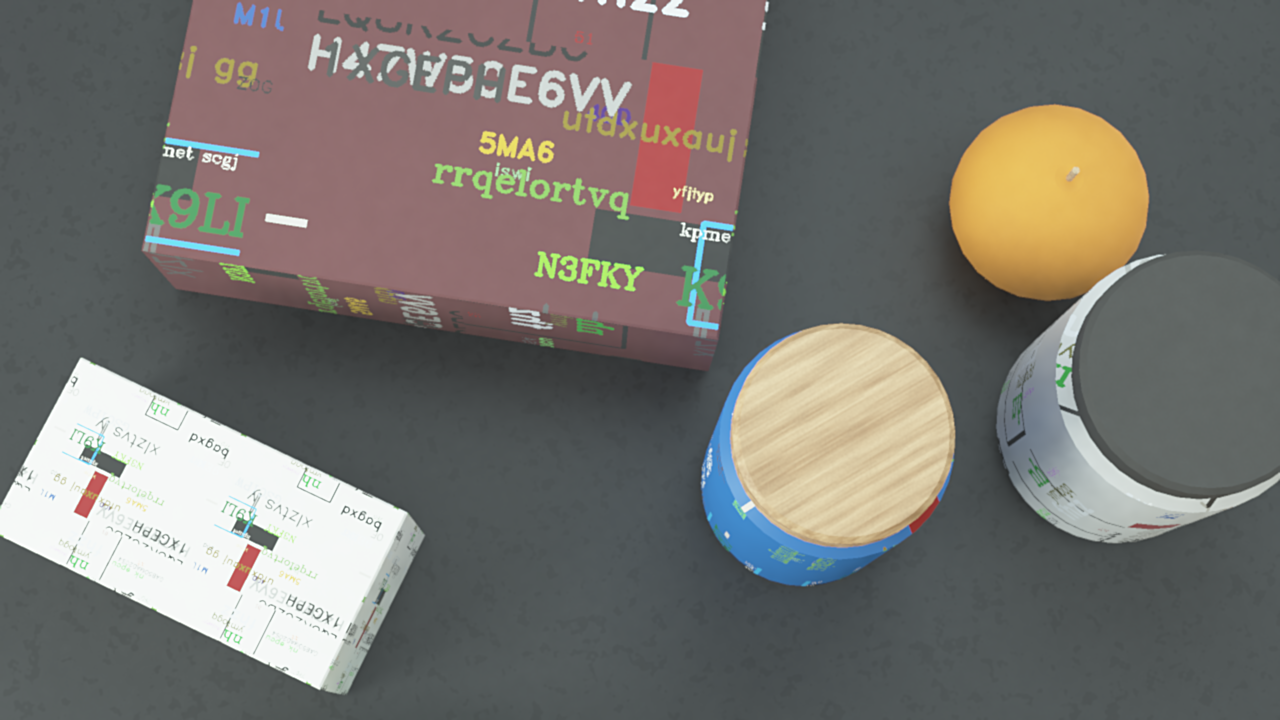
The distance between the lens and pixel (529,90) is 721 mm.
Looking through the camera, the box located at (210,528) is about 676 mm away.
Between the jar located at (1149,399) and pixel (1193,178), the greater distance from the camera belongs to pixel (1193,178).
The distance from the camera to pixel (473,450) comes out to 758 mm.
The range from the camera to pixel (515,189) is 714 mm.
The box located at (210,528) and the jar located at (1149,399) are 310 mm apart.
